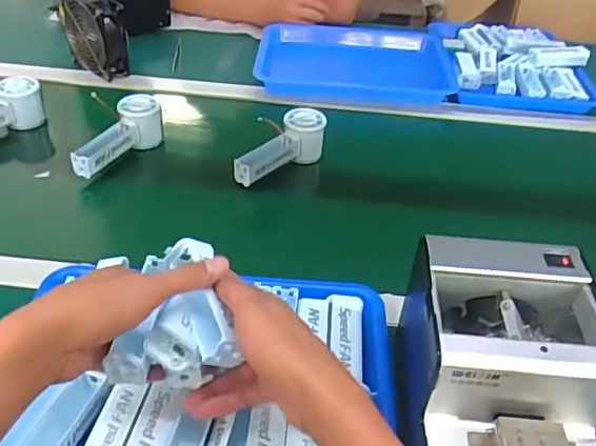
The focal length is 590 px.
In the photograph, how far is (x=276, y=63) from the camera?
1040 millimetres

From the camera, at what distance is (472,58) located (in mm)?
1038

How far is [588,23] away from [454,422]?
3.963 feet

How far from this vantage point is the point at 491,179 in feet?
3.406

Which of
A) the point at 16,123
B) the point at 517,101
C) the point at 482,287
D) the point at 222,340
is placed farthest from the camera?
the point at 517,101

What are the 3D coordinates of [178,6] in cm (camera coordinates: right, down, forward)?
(-22.9, -41.5, 112.9)

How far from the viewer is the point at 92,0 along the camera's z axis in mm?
904

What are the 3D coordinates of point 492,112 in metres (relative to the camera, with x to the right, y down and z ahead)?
(0.318, -0.182, 0.964)

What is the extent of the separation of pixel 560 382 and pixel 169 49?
2.910 ft

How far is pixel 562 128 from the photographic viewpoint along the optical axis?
38.61 inches

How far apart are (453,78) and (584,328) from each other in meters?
0.628

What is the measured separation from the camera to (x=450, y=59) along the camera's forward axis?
3.393ft

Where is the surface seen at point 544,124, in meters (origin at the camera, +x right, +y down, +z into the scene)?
(0.413, -0.165, 0.984)

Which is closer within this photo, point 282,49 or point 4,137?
point 4,137

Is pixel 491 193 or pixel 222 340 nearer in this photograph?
pixel 222 340

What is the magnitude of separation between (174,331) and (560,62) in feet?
2.912

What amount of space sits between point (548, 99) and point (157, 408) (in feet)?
2.588

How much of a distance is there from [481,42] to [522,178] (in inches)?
10.91

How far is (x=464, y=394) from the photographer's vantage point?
41.5 centimetres

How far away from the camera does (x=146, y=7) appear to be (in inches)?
42.48

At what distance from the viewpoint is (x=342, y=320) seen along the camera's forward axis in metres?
0.555

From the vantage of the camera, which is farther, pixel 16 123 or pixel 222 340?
pixel 16 123

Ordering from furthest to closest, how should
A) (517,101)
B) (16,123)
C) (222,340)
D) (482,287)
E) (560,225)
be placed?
1. (560,225)
2. (517,101)
3. (16,123)
4. (482,287)
5. (222,340)
